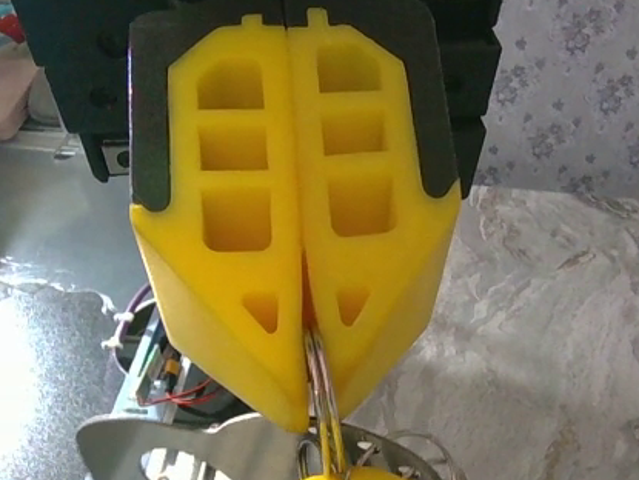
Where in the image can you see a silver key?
(154, 463)

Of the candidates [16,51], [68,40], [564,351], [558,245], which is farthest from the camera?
[16,51]

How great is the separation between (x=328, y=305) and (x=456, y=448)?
0.386 meters

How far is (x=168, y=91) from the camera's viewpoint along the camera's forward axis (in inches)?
3.86

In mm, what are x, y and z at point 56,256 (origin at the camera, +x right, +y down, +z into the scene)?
(-248, 16, 574)

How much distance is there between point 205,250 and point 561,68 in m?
0.646

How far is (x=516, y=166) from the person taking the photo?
727mm

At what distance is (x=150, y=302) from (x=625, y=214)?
1.655ft

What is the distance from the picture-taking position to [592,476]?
0.413 metres

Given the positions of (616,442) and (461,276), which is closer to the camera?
(616,442)

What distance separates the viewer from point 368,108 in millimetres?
98

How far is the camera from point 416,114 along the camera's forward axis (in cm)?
9.9

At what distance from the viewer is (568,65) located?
2.103ft

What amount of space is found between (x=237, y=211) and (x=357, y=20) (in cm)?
4.1

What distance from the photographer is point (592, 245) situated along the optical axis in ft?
1.990

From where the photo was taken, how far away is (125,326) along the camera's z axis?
19.93 inches

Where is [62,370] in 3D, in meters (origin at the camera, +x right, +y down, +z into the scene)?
(-0.204, 0.104, 0.477)

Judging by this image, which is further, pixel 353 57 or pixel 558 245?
pixel 558 245
